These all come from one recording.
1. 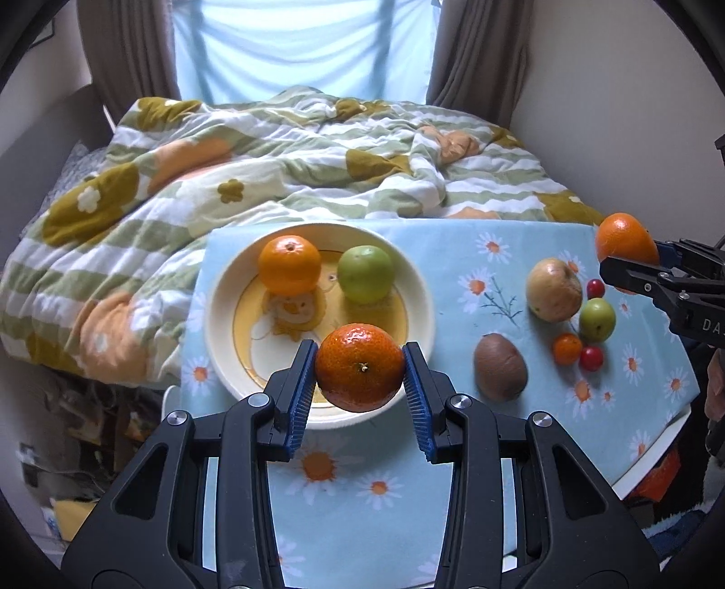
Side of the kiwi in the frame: right.
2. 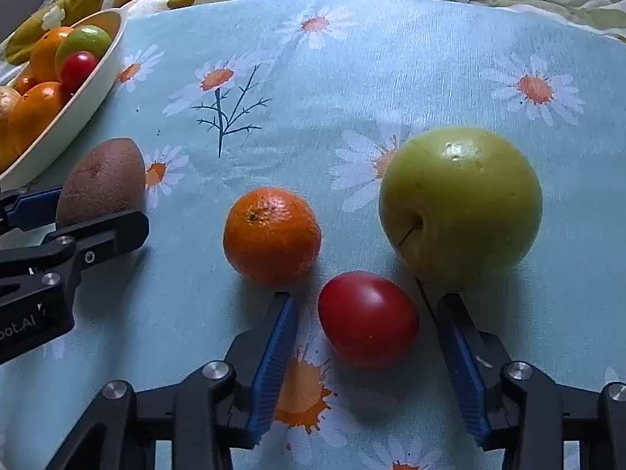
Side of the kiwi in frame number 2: left.
